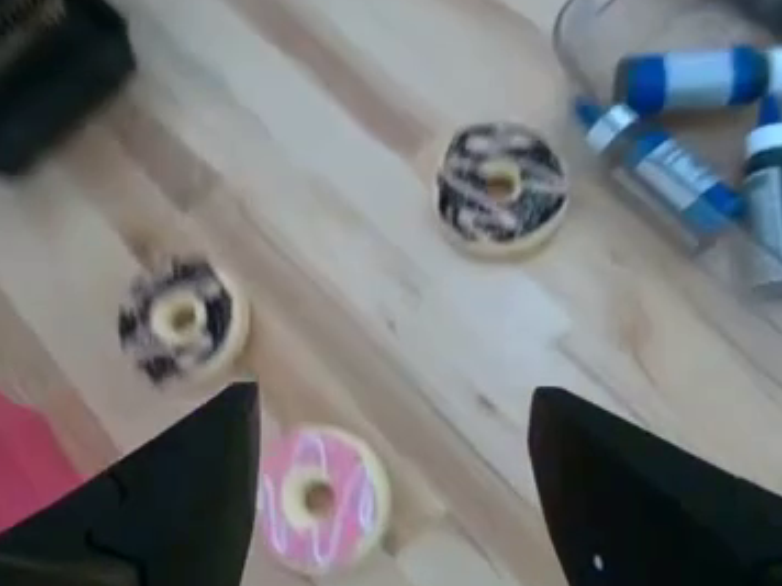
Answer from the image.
Question: If you extend the line from the bottle located at <684, 80> through the chocolate donut located at <501, 181> beyond the chocolate donut located at <501, 181>, does it keep heading left or right horizontally? Format: JSON
Answer: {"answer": "left"}

Question: Which way would a fan aimed from the pink donut located at <321, 494> at the chocolate donut located at <501, 181> push the air, right or left as seen by the camera? Format: JSON
Answer: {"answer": "right"}

Question: Starting a slow downward pan at the top of the picture, which would a viewer see before the other: the bottle located at <684, 80> or the chocolate donut located at <501, 181>? Format: JSON
Answer: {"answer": "the bottle"}

